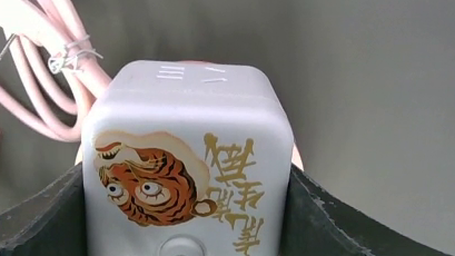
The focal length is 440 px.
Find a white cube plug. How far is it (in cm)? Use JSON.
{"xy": [176, 118], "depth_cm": 11.2}
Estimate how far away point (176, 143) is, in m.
0.113
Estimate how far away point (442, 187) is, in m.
0.199
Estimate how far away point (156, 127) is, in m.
0.112
